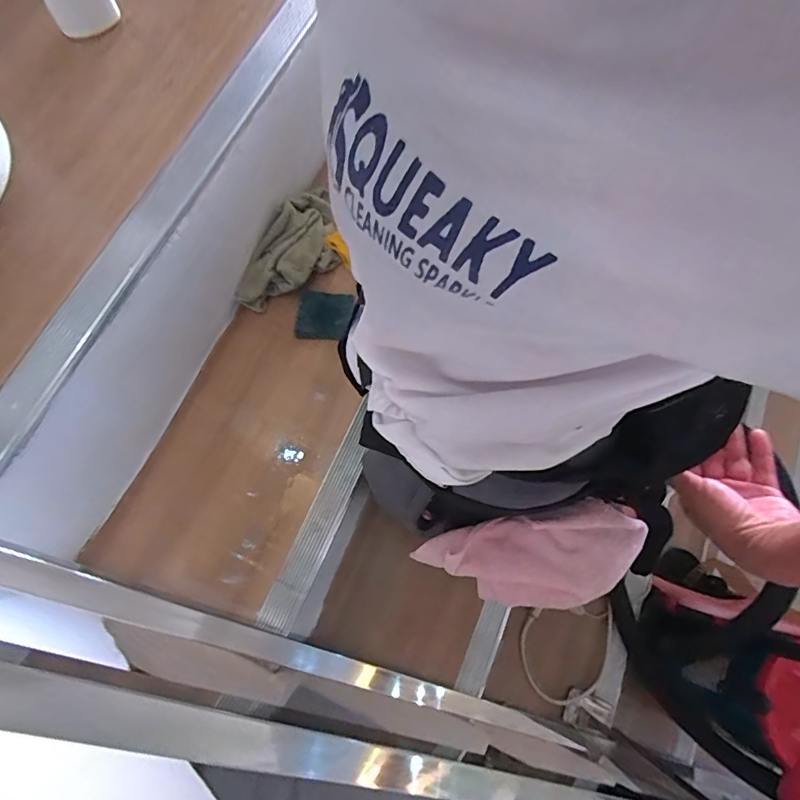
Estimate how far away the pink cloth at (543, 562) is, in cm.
42.8
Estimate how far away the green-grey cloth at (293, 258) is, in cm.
69.6
